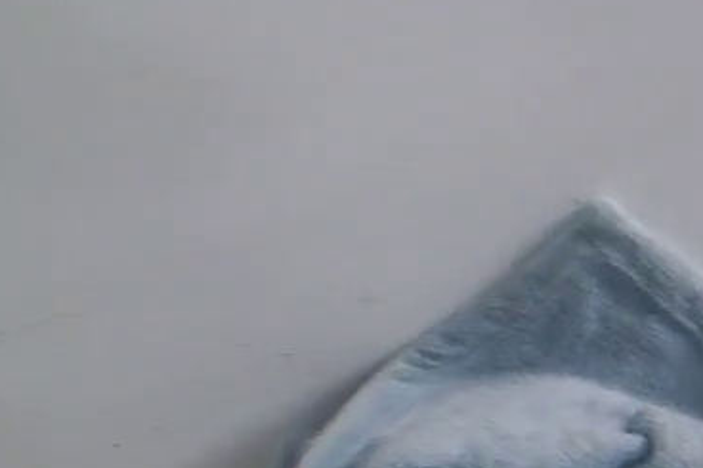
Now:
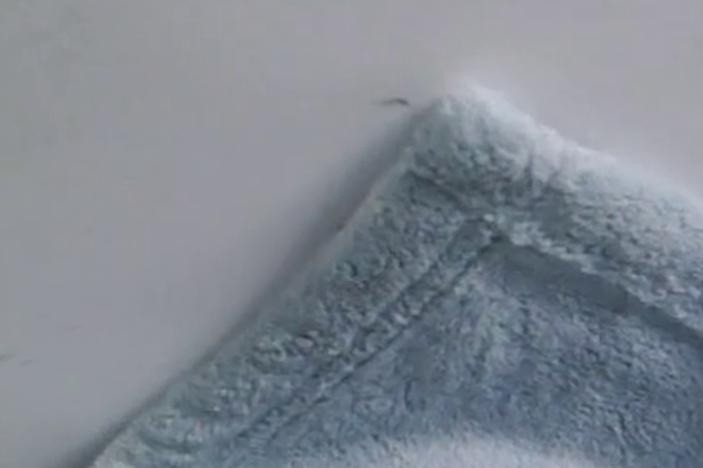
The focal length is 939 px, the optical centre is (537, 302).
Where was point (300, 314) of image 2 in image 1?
[513, 289]
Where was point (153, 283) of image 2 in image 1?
[455, 265]
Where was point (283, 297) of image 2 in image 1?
[504, 281]
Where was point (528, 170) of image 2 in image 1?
[624, 233]
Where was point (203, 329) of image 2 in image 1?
[463, 294]
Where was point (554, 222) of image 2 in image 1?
[630, 257]
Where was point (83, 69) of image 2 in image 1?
[475, 169]
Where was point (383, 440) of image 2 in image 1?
[528, 368]
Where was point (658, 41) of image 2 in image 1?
[681, 187]
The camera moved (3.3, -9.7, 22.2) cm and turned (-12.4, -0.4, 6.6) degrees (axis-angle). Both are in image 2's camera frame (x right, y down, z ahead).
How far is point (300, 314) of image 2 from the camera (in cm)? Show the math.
Same point in image 1: (513, 289)
Lens distortion: small
Corrected for the turn = (513, 289) rotated by (12.4, 0.4, -6.6) degrees = (506, 85)
Disparity in y = 85 - 314 = -229 px
Pixels from centre = 85 - 302 = -217 px
Depth = (focal length · move down - pixels from centre · move ahead) / disparity = (939 · (-9.7) - (-217) · 22.2) / (-229) = (-9108.3 - (-4817.4)) / (-229) = -4290.9 / (-229) = 18.7 cm
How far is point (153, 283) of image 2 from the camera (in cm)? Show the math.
Same point in image 1: (455, 265)
Lens distortion: small
Corrected for the turn = (455, 265) rotated by (12.4, 0.4, -6.6) degrees = (443, 67)
Disparity in x = 443 - 153 = 290 px
Pixels from centre = 443 - 537 = -94 px
Depth = (focal length · move right - pixels from centre · move ahead) / disparity = (939 · 3.3 - (-94) · 22.2) / 290 = (3098.7 - (-2086.8)) / 290 = 5185.5 / 290 = 17.9 cm
